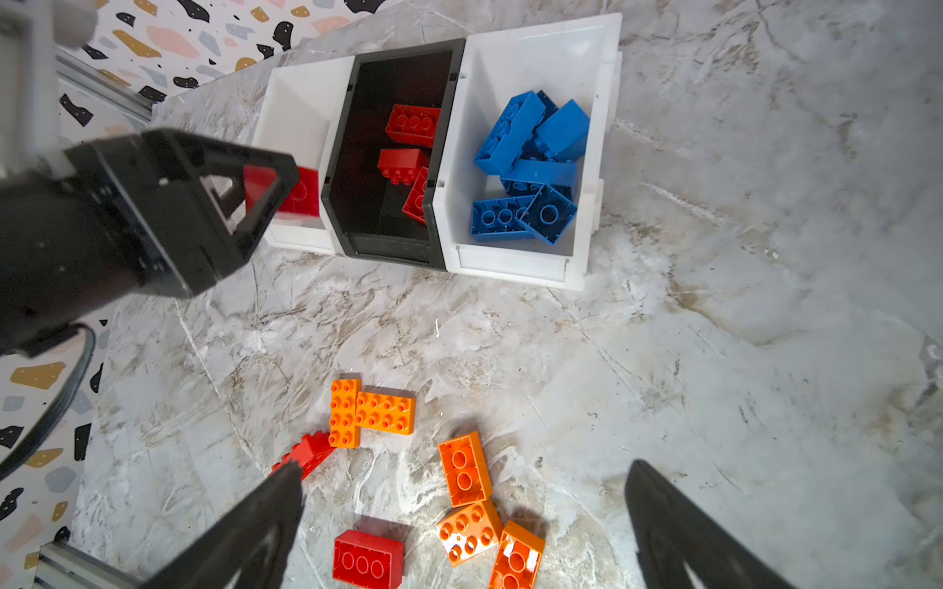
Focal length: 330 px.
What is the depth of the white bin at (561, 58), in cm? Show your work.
Physical size ~ 12.0 cm
Edge pixels: (448, 130), (600, 153)
Apparent size = sqrt((600 - 448)**2 + (153 - 130)**2) = 154 px
Distance = focal length * physical size / apparent size = 330 * 12.0 / 154 = 25.7 cm
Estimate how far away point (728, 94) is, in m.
0.27
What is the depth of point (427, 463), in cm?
31.2
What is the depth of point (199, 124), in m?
0.56
